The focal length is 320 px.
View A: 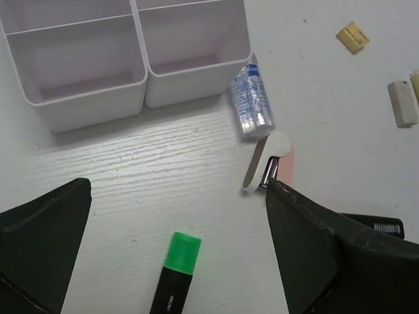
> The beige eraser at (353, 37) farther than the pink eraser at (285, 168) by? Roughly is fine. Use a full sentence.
With the pink eraser at (285, 168) set to zero depth, the beige eraser at (353, 37) sits at 8 cm.
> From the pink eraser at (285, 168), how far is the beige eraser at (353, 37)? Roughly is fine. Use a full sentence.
In the real scene, the pink eraser at (285, 168) and the beige eraser at (353, 37) are separated by 20 cm, point to point.
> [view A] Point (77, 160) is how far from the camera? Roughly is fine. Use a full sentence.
Point (77, 160) is at a depth of 29 cm.
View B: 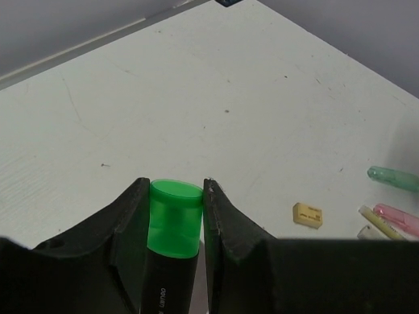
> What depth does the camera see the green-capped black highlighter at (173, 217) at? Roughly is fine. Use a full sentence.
The green-capped black highlighter at (173, 217) has a depth from the camera of 13 cm.
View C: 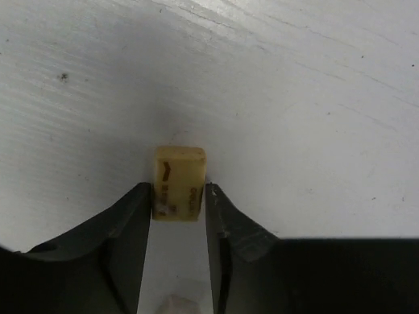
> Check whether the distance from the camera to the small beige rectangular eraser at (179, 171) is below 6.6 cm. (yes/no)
No.
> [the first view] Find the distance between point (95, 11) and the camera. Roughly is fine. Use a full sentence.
Point (95, 11) has a depth from the camera of 29 cm.
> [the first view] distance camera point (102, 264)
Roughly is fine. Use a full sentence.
The estimated depth of point (102, 264) from the camera is 27 cm.
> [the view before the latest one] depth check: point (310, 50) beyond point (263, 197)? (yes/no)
Yes.
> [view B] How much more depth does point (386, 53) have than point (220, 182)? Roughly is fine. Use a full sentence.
The distance from the camera to point (386, 53) exceeds that to point (220, 182) by 33 cm.
